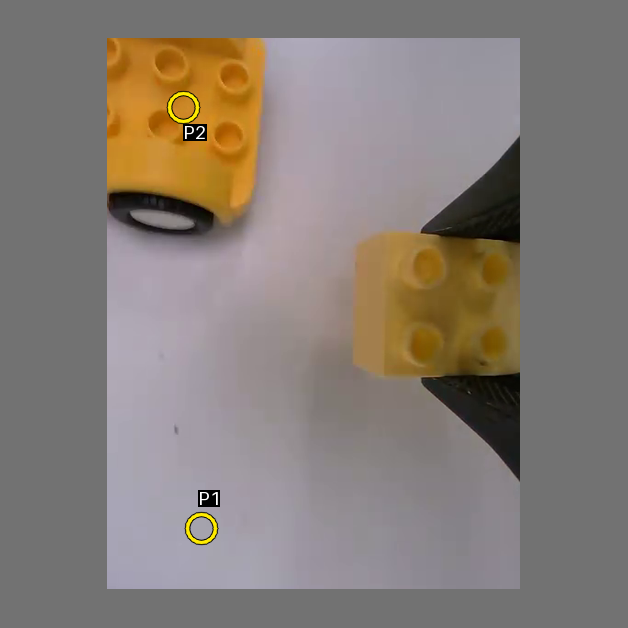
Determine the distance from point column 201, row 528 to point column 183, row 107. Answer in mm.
121mm.
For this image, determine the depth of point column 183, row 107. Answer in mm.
92mm.
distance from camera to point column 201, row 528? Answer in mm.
109mm.
